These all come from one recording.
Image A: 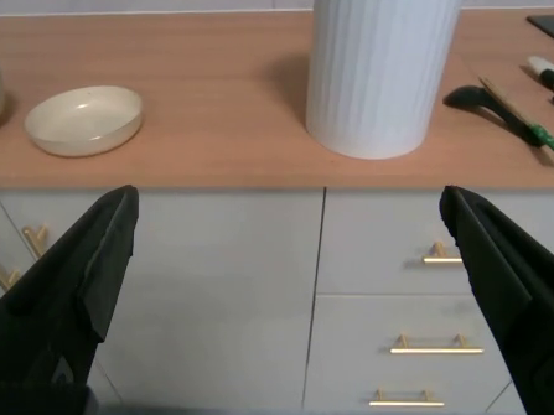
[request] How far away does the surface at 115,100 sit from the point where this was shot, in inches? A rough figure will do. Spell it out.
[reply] twenty inches
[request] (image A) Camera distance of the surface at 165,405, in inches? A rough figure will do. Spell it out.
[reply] thirty-six inches
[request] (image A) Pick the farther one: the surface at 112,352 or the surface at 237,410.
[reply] the surface at 237,410
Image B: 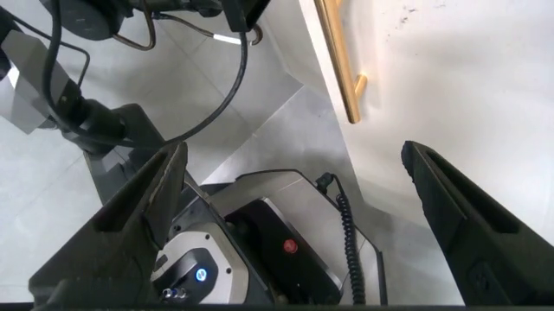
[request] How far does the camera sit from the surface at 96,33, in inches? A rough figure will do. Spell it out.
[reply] fifteen inches
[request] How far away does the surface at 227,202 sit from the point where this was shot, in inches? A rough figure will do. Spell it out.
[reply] twenty-nine inches
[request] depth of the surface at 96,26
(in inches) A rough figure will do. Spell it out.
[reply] fifteen inches
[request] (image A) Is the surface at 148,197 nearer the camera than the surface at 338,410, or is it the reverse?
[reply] the surface at 148,197
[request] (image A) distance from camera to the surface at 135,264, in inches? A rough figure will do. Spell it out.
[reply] twenty-one inches
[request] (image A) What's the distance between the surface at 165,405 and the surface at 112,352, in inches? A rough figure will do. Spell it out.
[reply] eleven inches
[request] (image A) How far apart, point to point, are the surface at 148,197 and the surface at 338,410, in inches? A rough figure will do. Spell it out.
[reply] twenty-nine inches
